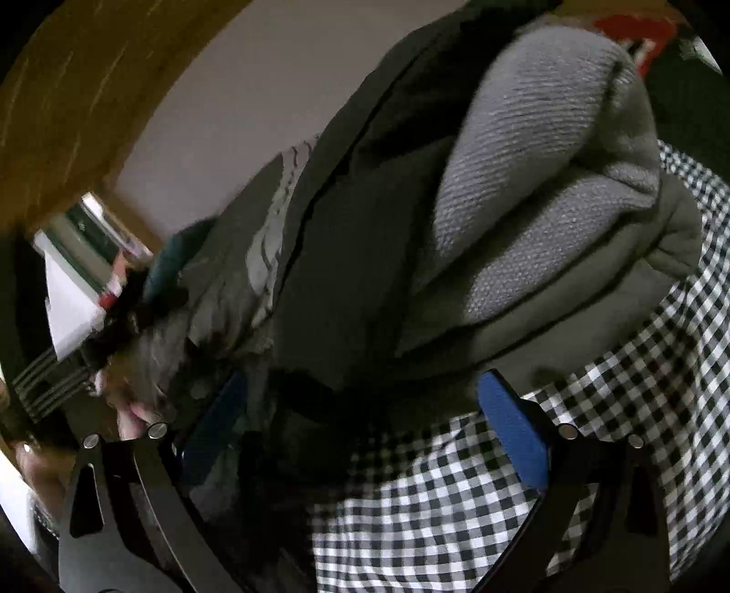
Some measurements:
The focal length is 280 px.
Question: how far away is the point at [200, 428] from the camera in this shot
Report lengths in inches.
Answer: The depth is 2.9 in.

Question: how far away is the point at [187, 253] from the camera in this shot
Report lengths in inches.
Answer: The depth is 35.8 in.

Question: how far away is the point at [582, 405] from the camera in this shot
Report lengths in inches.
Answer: The depth is 5.2 in.

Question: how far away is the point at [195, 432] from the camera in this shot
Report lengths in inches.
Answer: The depth is 2.8 in.

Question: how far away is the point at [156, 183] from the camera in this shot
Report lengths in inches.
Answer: The depth is 39.5 in.

